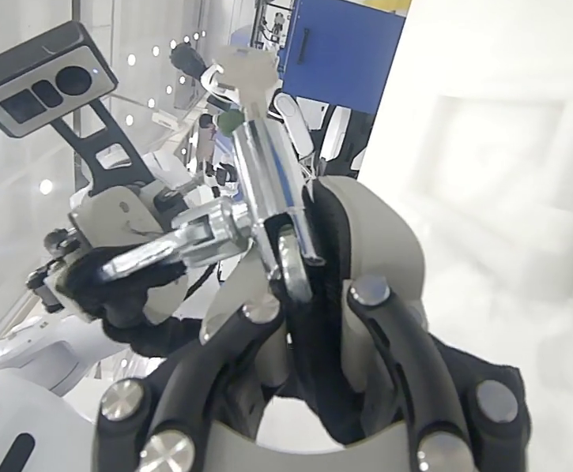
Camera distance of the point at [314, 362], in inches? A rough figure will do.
4 inches
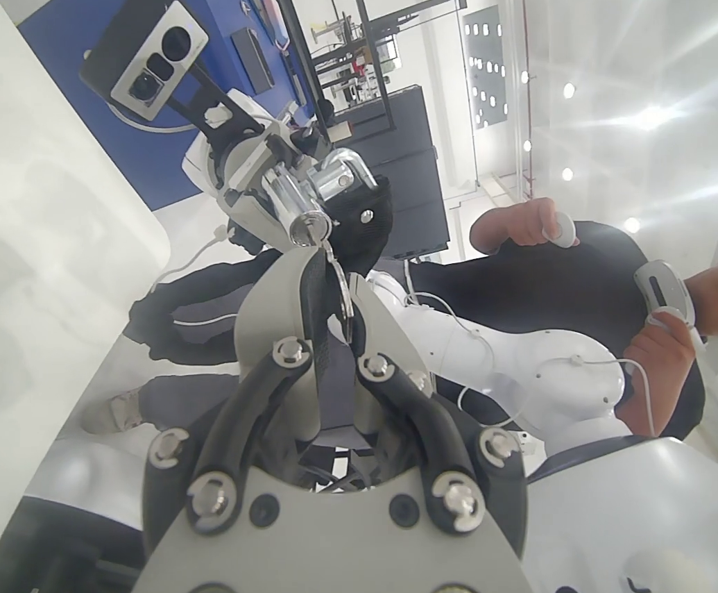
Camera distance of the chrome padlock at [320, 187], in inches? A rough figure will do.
6 inches
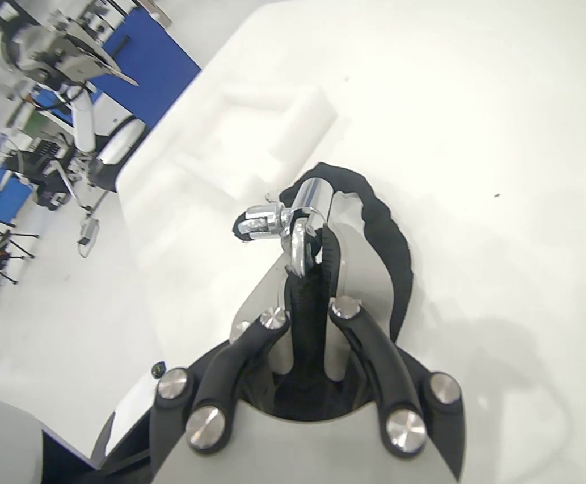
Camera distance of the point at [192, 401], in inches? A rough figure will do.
3 inches
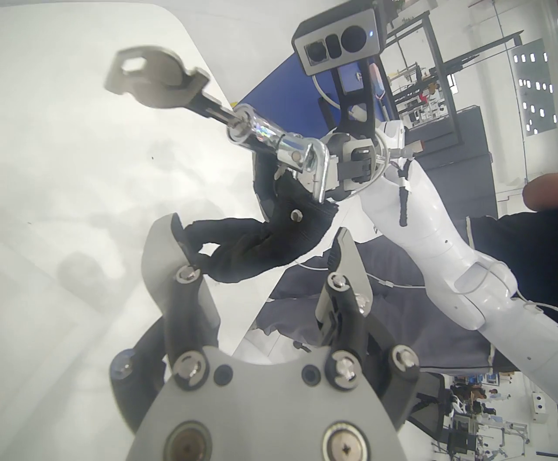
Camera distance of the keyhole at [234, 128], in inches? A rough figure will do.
4 inches
